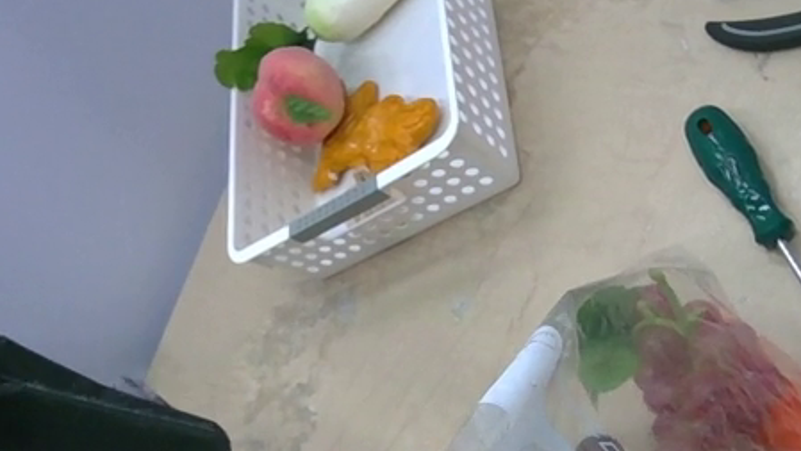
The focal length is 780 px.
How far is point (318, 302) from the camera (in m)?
0.614
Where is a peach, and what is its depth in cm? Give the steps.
Position in the image: (295, 93)
Edges: (257, 76), (342, 118)
Size in the image = sqrt((342 - 257)^2 + (118 - 76)^2) = 95 px
True size: about 6.9 cm
Distance from the camera = focal length * true size / size in the image = 780 * 6.9 / 95 = 56.7 cm
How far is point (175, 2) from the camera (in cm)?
68.6
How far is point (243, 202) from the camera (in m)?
0.581
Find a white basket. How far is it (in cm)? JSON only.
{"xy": [461, 109], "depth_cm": 46.0}
